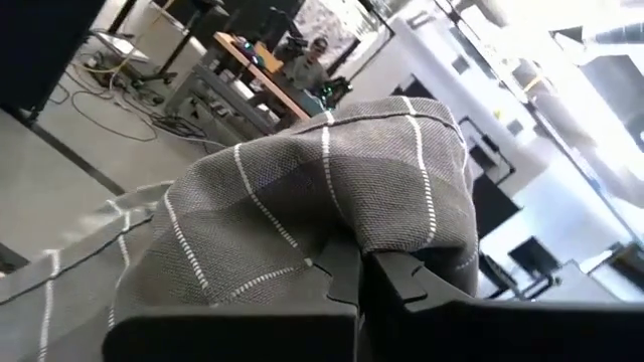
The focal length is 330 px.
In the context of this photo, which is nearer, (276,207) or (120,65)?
(276,207)

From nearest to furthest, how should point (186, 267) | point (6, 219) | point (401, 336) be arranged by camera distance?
point (401, 336), point (186, 267), point (6, 219)

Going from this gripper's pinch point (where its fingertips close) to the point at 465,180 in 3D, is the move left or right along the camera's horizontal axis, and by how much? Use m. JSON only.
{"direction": "right", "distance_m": 0.036}

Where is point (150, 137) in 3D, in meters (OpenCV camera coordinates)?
(-1.573, -0.426, 2.943)

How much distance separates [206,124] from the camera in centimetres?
376.6

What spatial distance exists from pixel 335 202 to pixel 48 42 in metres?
2.281

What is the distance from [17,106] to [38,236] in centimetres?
94.7

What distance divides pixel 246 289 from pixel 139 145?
3.071 m

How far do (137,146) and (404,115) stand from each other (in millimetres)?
3041

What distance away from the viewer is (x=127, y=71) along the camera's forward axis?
11.248 feet

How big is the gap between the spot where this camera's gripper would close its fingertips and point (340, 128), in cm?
3.8

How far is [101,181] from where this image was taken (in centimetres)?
211.0

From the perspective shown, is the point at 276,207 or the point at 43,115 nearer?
the point at 276,207

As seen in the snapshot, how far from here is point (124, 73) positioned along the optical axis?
337.1cm

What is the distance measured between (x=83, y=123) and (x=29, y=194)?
3.020 feet

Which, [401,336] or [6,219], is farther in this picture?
[6,219]

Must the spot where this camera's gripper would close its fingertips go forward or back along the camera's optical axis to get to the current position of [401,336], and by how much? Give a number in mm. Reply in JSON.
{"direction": "back", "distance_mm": 47}

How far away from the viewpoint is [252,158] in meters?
0.107

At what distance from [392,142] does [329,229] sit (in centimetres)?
3.4

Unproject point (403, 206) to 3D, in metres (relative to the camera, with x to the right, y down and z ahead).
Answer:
(0.022, 0.006, 0.091)

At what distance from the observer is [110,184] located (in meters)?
2.142

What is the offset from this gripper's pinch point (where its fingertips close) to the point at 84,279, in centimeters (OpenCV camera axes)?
(-11.3, 2.2, 2.8)

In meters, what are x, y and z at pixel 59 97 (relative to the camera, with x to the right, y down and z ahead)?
(-1.959, -0.647, 2.396)

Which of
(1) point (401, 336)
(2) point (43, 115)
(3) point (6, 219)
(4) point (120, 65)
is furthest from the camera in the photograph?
(4) point (120, 65)

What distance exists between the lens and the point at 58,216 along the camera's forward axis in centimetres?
169.4

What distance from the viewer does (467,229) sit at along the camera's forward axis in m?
0.095

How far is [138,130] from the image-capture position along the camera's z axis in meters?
2.881
